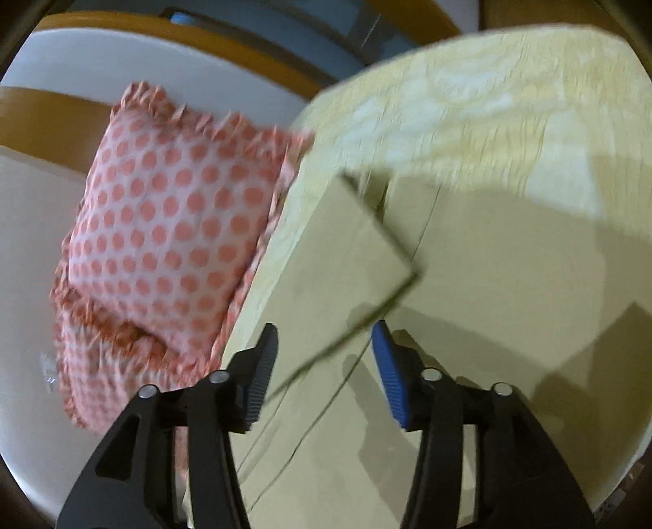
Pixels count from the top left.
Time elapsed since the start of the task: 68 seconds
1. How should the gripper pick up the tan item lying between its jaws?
Pinch a raised fold of the fabric gently and lift it slowly so it doesn't snag or drag the sheet.
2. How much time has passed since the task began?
68 seconds have passed since the task began.
3. Find the depth of the spot at pixel (243, 177). Give it in inches.
13.8 inches, roughly.
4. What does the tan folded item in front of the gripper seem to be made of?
Woven fabric
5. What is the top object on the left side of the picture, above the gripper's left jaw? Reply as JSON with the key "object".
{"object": "polka-dot pillow with ruffled edges"}
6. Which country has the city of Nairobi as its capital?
Kenya
